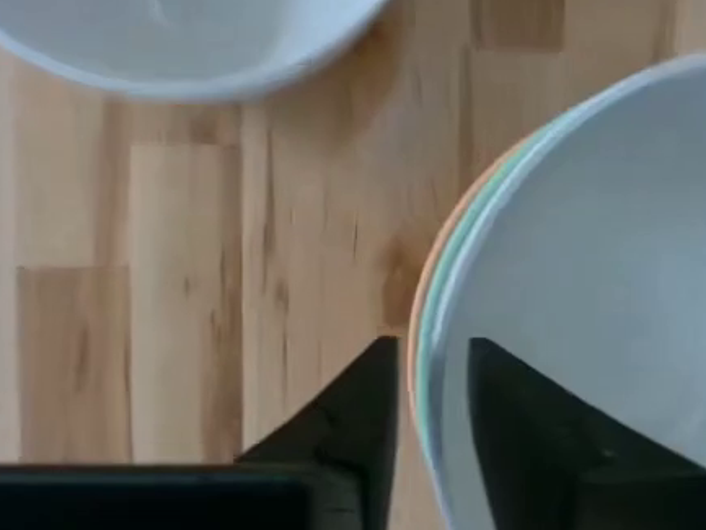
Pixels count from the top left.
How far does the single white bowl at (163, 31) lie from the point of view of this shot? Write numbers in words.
Twenty-one centimetres
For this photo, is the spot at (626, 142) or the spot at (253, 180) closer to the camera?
The spot at (626, 142)
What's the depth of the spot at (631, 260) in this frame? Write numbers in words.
Fourteen centimetres
